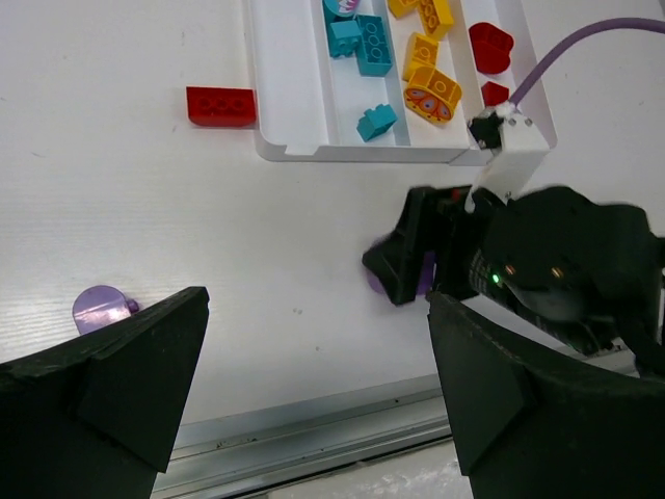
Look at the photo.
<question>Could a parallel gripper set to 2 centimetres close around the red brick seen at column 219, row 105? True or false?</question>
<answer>False</answer>
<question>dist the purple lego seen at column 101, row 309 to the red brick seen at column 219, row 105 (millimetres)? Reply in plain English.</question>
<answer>In the real scene, the purple lego seen at column 101, row 309 and the red brick seen at column 219, row 105 are separated by 213 millimetres, point to point.</answer>
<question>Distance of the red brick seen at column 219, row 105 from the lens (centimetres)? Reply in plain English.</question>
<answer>Seen from the camera, the red brick seen at column 219, row 105 lies at a depth of 39.1 centimetres.</answer>
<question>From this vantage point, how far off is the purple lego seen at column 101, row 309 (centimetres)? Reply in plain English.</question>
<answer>The purple lego seen at column 101, row 309 sits 31.2 centimetres from the camera.</answer>
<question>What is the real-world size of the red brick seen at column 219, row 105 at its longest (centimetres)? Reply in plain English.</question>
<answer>Along its longest axis, the red brick seen at column 219, row 105 measures 6.4 centimetres.</answer>
